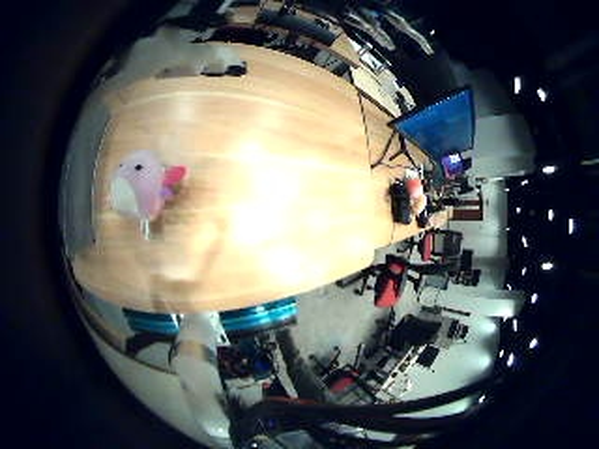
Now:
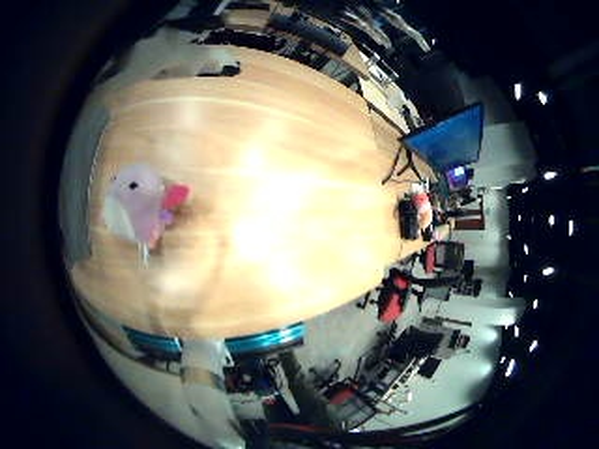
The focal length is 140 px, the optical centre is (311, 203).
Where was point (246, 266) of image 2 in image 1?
[241, 241]
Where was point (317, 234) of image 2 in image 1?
[307, 212]
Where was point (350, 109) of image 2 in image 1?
[342, 97]
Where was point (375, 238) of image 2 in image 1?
[365, 219]
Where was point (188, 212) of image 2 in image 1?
[186, 192]
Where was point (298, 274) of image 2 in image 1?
[290, 249]
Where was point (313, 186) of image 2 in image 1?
[303, 168]
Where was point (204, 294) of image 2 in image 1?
[202, 268]
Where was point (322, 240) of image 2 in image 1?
[313, 218]
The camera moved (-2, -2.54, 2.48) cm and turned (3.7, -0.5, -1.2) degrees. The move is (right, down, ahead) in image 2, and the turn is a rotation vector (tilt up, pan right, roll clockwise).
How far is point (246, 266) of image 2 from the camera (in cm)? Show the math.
Same point in image 1: (241, 241)
Lens distortion: too large to triangulate
Depth by eye: about 22.3 cm
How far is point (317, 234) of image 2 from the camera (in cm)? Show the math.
Same point in image 1: (307, 212)
Lens distortion: small
Without the rotation = (307, 212) rotated by (-3.7, 0.5, 1.2) degrees = (308, 221)
Disparity in y = 221 - 234 = -13 px
Pixels from centre = 221 - 203 = 18 px
Depth = (focal length * move down - pixels from centre * move ahead) / disparity = (140 * (-2.54) - 18 * 2.48) / (-13) = (-355.6 - 44.64) / (-13) = -400.24 / (-13) = 30.8 cm
